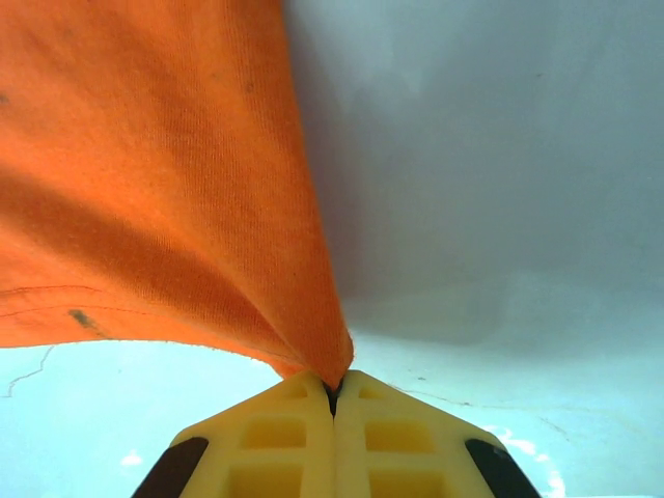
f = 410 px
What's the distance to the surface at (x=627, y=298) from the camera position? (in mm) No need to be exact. 85
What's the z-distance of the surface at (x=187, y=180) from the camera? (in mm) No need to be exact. 91
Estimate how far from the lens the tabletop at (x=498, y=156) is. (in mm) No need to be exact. 80
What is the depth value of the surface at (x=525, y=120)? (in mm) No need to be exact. 76
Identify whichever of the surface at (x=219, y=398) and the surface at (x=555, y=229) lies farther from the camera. surface at (x=219, y=398)
